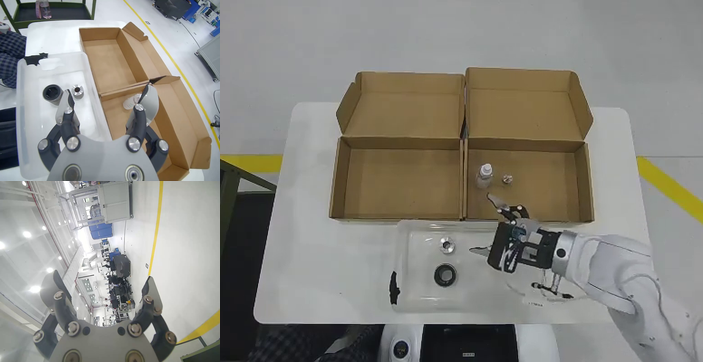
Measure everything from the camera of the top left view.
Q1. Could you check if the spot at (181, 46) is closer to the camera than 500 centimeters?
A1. yes

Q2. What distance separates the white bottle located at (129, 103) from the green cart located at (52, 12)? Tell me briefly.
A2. approx 110 centimeters

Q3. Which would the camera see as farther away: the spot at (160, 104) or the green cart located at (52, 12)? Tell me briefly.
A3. The green cart located at (52, 12), by depth.

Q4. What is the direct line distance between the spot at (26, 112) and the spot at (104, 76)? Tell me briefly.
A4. I'd say 31 centimeters.

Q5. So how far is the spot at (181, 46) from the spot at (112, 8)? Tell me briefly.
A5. It's about 206 centimeters.

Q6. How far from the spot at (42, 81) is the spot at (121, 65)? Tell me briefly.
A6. Roughly 34 centimeters.

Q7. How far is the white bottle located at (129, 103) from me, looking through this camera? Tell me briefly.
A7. It's about 28 centimeters away.

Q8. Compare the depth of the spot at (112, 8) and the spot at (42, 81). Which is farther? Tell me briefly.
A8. My answer is the spot at (112, 8).

